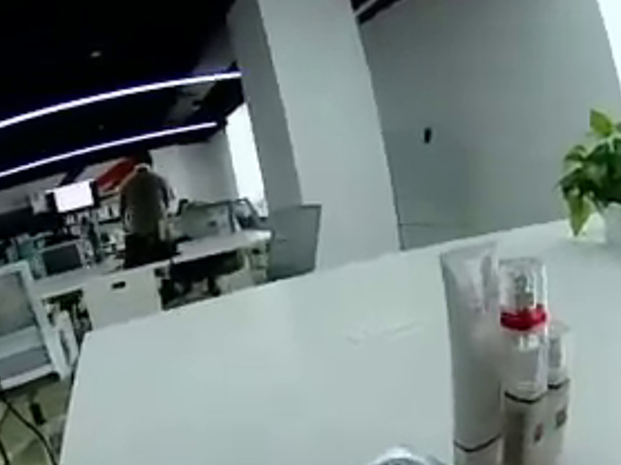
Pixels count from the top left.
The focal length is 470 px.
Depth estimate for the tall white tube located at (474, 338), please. 12 in
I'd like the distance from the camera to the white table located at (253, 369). 26 in
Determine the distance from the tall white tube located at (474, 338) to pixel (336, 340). 17 in
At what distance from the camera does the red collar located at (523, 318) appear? 13 in
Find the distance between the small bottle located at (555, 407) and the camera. 12 in
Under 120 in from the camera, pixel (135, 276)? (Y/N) Y
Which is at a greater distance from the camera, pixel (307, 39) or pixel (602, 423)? pixel (307, 39)
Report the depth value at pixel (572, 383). 18 in
